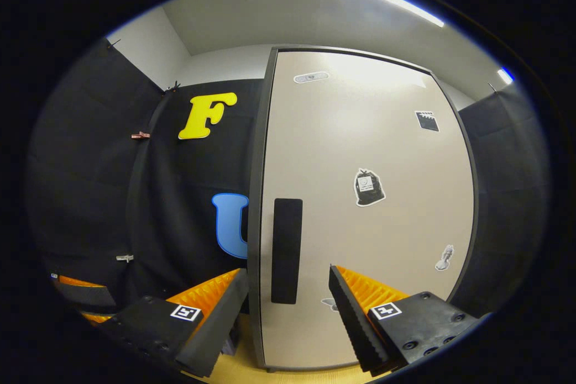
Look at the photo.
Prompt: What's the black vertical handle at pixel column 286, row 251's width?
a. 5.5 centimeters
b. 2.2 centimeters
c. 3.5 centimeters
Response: c

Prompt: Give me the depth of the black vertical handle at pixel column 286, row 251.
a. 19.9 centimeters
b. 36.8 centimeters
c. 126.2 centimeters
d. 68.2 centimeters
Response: a

